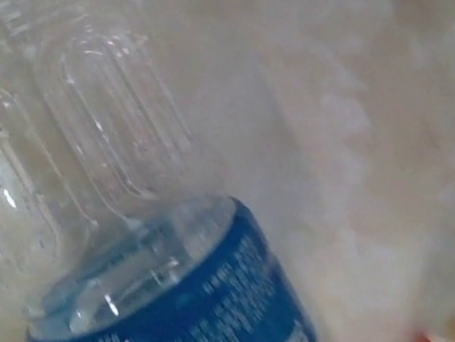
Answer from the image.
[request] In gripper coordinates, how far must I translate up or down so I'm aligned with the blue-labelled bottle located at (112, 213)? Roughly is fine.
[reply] 34 mm down
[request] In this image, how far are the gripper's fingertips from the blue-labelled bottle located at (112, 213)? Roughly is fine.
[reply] 79 mm
